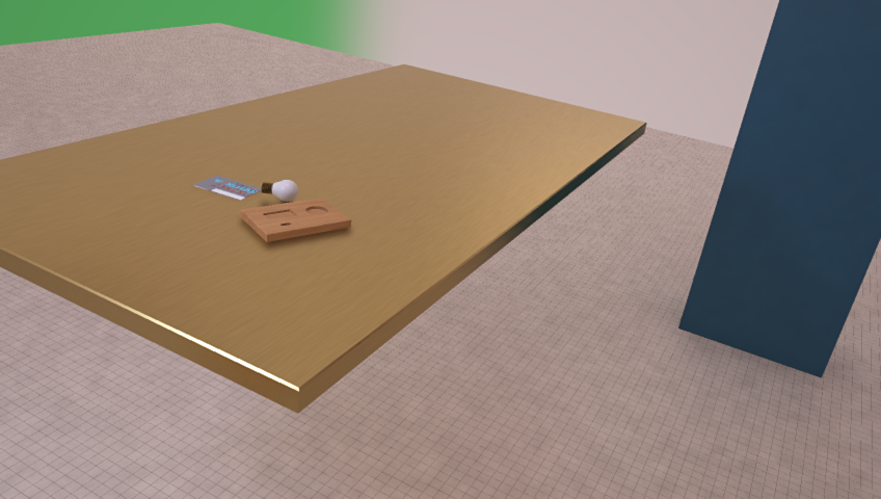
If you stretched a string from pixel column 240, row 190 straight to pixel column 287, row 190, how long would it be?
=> 0.082m
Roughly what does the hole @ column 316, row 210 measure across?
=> 0.030m
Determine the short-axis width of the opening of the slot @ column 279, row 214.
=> 0.022m
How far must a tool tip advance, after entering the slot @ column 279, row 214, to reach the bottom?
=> 0.003m
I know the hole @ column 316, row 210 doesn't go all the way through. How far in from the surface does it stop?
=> 0.004m
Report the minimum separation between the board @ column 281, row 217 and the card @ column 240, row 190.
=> 0.054m
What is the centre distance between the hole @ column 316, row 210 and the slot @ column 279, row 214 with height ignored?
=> 0.053m
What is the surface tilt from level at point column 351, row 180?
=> 0°
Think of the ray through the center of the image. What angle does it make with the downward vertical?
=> 64°
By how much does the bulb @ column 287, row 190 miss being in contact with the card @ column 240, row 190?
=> 0.017m
